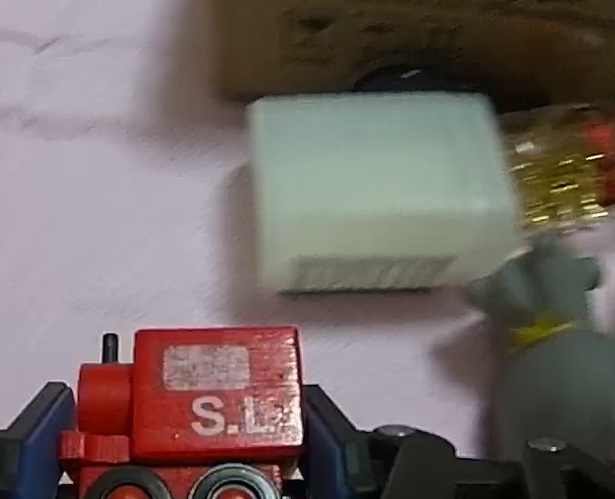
is there a red train here Answer: yes
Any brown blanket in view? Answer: no
